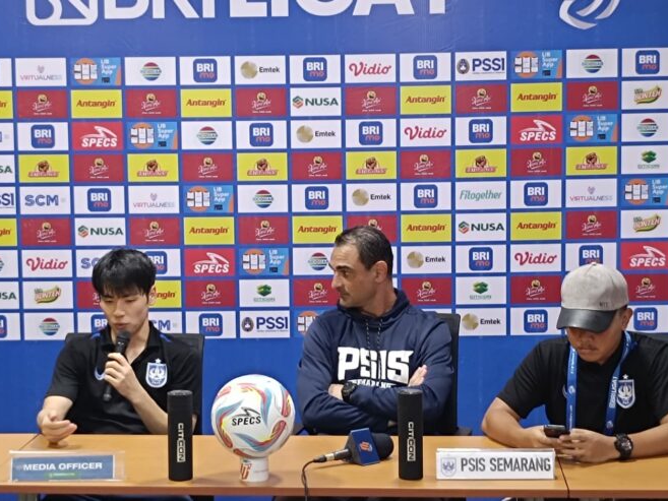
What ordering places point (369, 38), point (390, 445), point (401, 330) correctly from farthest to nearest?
point (369, 38), point (401, 330), point (390, 445)

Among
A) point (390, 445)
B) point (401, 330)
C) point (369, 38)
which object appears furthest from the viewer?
point (369, 38)

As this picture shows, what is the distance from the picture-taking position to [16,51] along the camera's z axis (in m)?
4.19

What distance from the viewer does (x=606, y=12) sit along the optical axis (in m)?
4.12

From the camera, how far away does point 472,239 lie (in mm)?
4206

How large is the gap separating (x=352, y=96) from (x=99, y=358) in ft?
5.85

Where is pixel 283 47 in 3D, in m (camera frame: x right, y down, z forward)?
(-0.24, -0.95, 4.16)

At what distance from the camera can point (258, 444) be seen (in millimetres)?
2339

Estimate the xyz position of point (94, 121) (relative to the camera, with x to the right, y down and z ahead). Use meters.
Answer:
(-1.13, -0.61, 4.20)

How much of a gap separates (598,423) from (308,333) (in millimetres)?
1082

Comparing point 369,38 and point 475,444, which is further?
point 369,38

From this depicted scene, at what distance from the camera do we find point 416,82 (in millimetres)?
4138

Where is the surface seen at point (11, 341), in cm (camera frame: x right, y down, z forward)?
(-156, 44, 431)

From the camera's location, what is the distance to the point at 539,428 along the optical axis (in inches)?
103

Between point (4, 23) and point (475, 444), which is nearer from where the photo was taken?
point (475, 444)

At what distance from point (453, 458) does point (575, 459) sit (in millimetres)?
378

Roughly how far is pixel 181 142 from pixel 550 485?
8.29 feet

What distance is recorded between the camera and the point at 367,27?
4136 mm

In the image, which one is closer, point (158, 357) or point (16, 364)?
point (158, 357)

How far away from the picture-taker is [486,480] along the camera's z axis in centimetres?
238

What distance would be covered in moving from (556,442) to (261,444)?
845 millimetres

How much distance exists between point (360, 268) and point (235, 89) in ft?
4.37

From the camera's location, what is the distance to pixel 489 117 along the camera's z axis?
415cm
